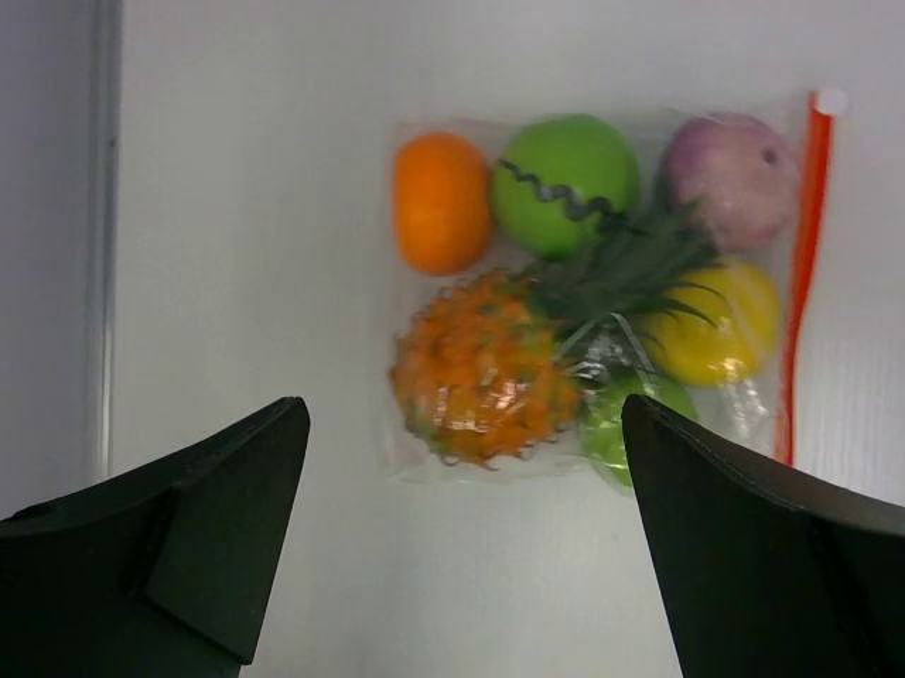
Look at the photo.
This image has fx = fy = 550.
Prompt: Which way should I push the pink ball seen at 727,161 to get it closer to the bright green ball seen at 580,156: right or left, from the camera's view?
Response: left

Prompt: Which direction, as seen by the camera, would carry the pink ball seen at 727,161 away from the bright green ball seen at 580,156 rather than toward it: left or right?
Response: right

